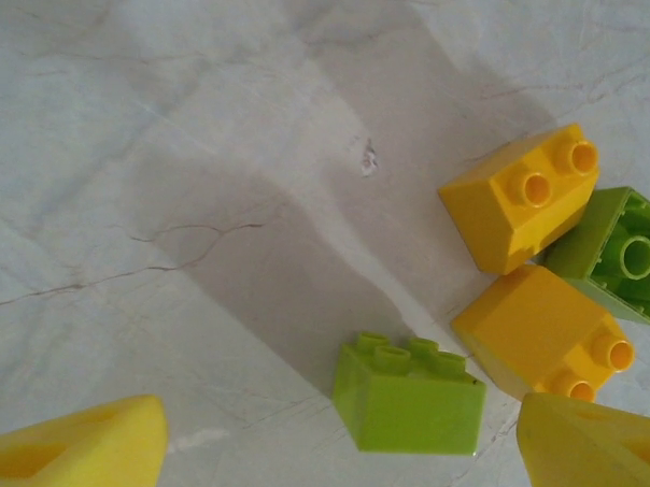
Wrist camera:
Operator: Question for the scene: gripper goes 1.5 cm ahead in its facing direction — is the yellow brick at 510,206 still beyond it?
Robot: Yes
Operator: Question for the scene: gripper goes 2 cm ahead in its facing direction — is the green brick at 410,400 still beyond it?
Robot: No
Operator: Determine if the green brick at 410,400 is positioned left of the end effector.
Robot: No
Operator: to reach the yellow brick at 510,206 do the jaws go right?
Robot: Yes
